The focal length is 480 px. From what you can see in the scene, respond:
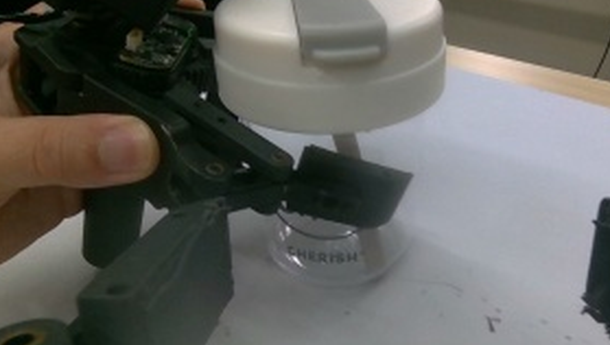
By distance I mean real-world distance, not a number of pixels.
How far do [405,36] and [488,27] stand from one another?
1462 mm

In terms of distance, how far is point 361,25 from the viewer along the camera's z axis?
0.14 metres

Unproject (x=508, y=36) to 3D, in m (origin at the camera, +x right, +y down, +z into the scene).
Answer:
(0.624, -0.420, 1.405)

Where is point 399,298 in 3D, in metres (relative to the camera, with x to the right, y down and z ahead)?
(0.040, 0.054, 0.198)

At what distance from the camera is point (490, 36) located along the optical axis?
144.5cm

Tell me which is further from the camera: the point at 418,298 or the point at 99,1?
the point at 418,298

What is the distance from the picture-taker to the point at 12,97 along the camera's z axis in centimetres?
16.3

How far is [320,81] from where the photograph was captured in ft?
0.47

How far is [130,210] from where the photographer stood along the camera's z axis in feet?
0.64

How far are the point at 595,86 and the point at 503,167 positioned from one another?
20.4 centimetres

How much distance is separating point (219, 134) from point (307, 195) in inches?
1.26

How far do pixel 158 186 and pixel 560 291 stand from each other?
16.4 cm

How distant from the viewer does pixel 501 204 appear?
0.24 metres

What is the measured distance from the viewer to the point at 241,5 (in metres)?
0.16

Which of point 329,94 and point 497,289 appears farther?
point 497,289

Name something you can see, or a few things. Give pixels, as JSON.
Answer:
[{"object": "clear cup", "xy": [335, 245]}]

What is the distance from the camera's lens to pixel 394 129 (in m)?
0.32

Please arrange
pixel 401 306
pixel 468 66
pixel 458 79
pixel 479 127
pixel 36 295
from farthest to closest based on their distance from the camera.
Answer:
1. pixel 468 66
2. pixel 458 79
3. pixel 479 127
4. pixel 36 295
5. pixel 401 306
